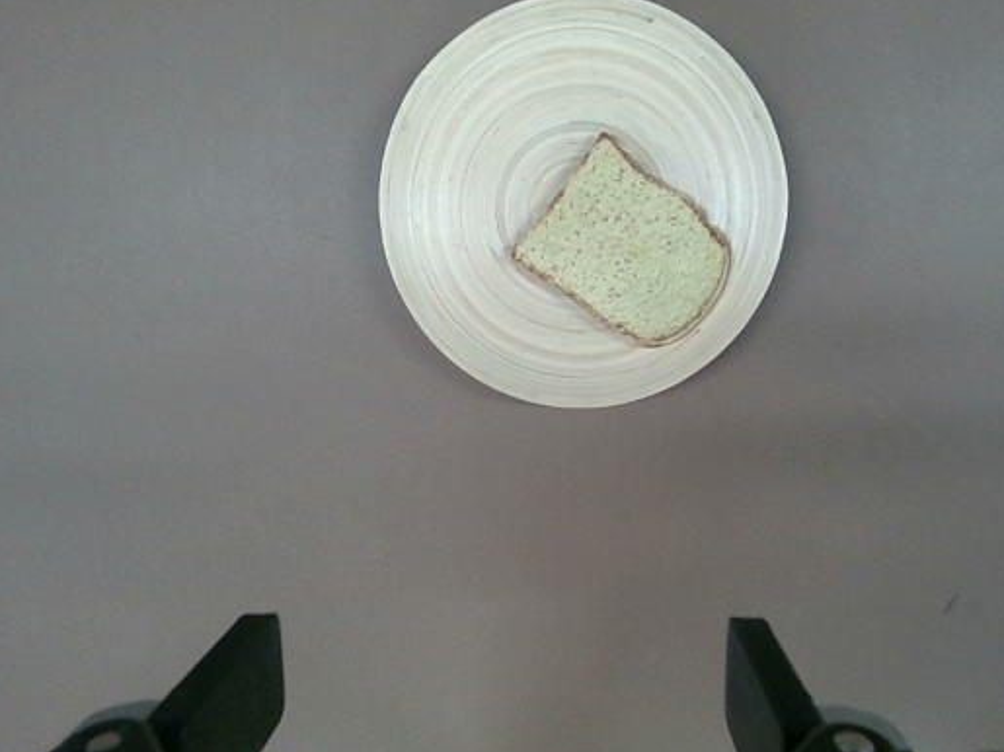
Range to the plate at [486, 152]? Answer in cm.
57.6 cm
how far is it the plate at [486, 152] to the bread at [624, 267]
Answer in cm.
13.8 cm
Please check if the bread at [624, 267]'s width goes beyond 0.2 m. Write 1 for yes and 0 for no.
0
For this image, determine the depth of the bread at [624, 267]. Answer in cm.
56.8 cm
